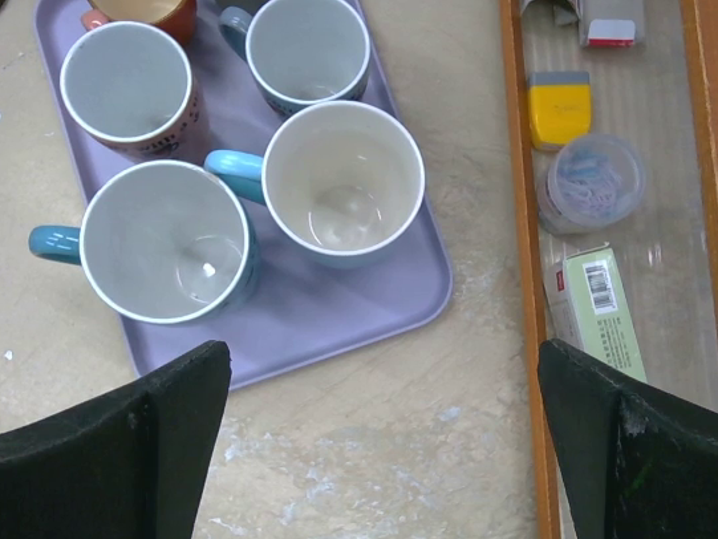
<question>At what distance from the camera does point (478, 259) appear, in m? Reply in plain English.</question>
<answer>The estimated depth of point (478, 259) from the camera is 0.372 meters.</answer>
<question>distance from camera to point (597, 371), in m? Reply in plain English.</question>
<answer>Looking through the camera, point (597, 371) is about 0.109 meters away.</answer>
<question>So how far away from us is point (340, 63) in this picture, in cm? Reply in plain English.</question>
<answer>Point (340, 63) appears at a camera distance of 33.6 centimeters.</answer>
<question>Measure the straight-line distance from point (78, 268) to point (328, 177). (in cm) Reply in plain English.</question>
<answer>Between point (78, 268) and point (328, 177), the distance is 18.2 centimeters.</answer>
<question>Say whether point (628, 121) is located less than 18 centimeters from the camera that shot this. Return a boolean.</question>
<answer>false</answer>
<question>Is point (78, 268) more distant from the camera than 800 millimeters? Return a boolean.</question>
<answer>false</answer>
